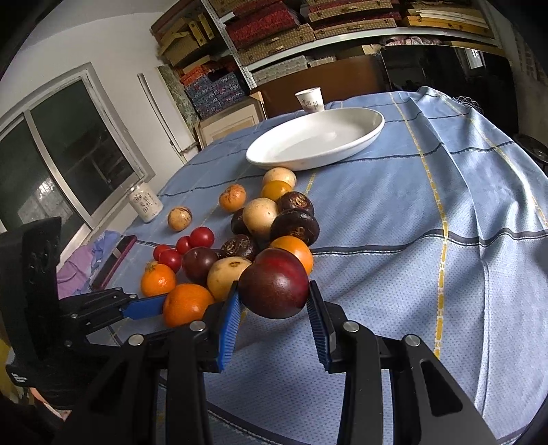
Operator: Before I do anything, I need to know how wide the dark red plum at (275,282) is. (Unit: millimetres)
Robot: The dark red plum at (275,282) measures 36 millimetres across.
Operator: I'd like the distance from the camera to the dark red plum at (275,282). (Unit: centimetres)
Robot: Relative to the camera, the dark red plum at (275,282) sits at a depth of 10.3 centimetres.
